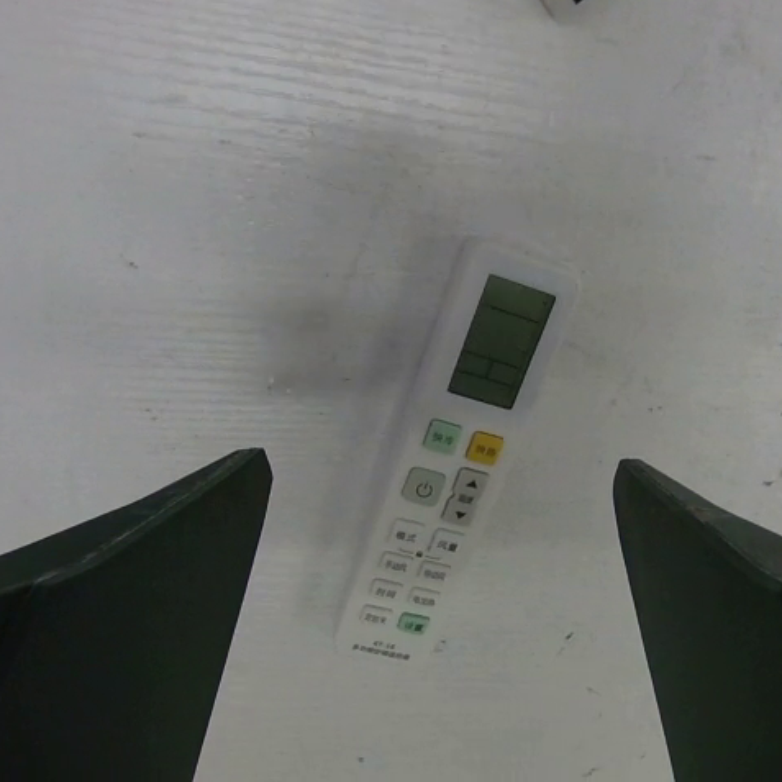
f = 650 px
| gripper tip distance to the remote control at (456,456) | 54 mm |
